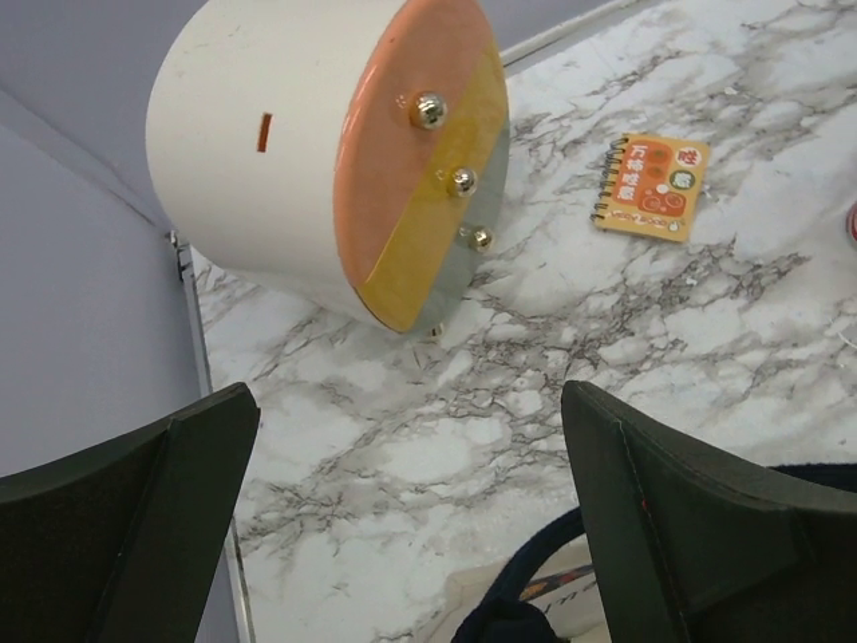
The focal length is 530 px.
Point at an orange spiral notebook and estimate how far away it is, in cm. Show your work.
Position in the image: (652, 174)
Opposite edges: (602, 173), (697, 197)
Apparent span = √((697 - 602)² + (197 - 173)²) = 98 px
Physical span ≈ 8.5 cm
Depth = focal length · physical span / apparent span = 530 · 8.5 / 98 = 46.0 cm
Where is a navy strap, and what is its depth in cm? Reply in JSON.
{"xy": [504, 619], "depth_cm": 17.0}
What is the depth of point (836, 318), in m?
0.40
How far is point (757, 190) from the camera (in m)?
0.46
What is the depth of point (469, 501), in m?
0.43
